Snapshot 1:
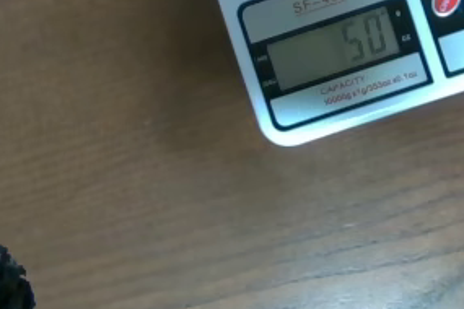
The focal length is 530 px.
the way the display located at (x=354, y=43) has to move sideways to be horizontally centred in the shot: left.
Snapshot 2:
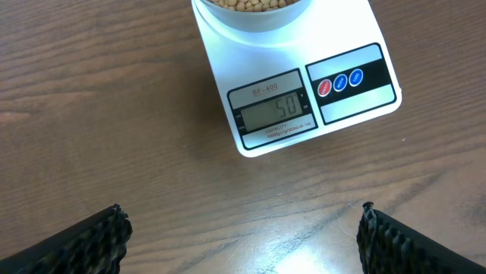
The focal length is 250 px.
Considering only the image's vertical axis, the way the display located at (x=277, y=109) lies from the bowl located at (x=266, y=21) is down.
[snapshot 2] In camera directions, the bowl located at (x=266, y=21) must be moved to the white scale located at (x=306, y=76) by 3.8 centimeters right, 3.3 centimeters down and 3.4 centimeters forward.
